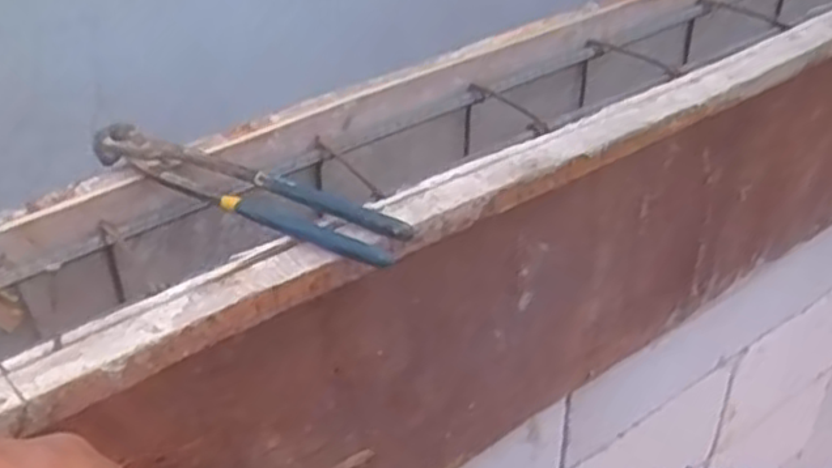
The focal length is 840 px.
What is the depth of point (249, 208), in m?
0.51
